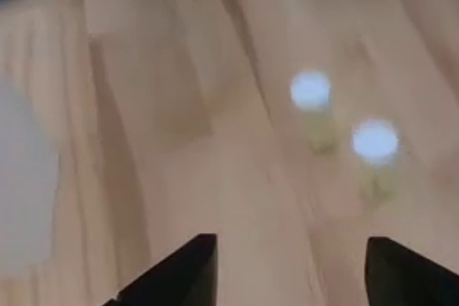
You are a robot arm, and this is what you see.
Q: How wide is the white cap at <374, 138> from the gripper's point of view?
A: About 2.7 cm.
